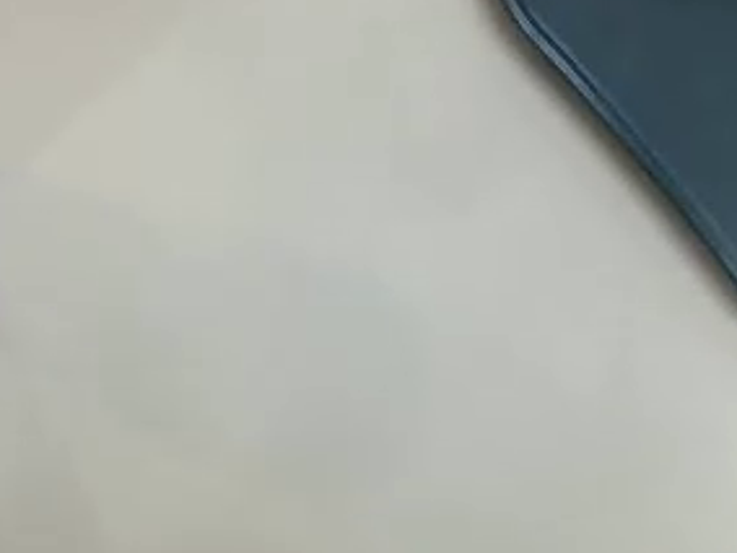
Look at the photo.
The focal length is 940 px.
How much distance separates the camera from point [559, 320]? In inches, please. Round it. 15
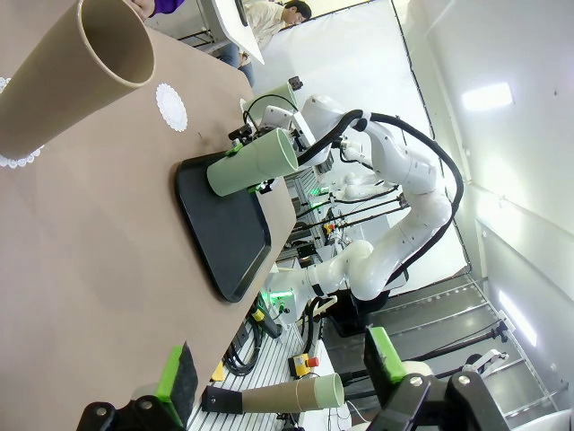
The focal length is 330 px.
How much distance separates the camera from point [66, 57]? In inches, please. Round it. 6
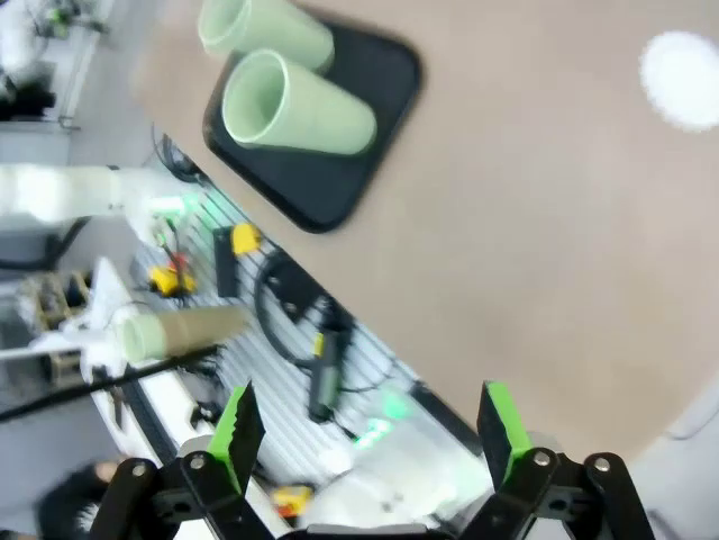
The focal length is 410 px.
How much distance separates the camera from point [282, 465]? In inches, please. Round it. 31
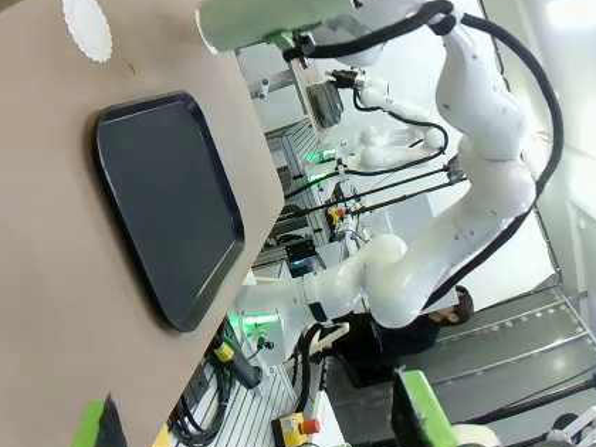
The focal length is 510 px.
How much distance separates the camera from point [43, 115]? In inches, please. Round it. 16
